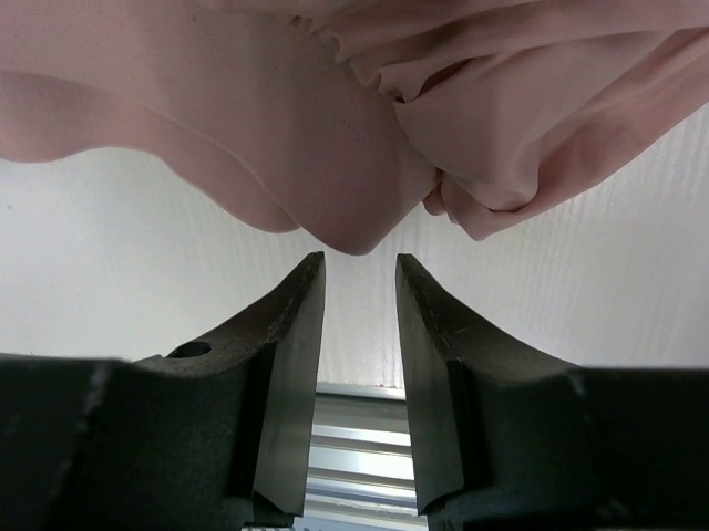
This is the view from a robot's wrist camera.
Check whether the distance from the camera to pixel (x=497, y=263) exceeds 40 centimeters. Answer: No.
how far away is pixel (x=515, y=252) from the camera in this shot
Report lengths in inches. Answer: 7.8 inches.
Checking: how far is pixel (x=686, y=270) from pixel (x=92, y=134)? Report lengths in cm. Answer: 23.5 centimeters.
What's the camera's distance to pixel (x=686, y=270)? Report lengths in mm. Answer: 188 millimeters.
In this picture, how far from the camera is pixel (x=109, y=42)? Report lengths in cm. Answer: 12.7 centimeters.
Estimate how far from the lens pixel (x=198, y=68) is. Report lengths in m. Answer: 0.128 meters.
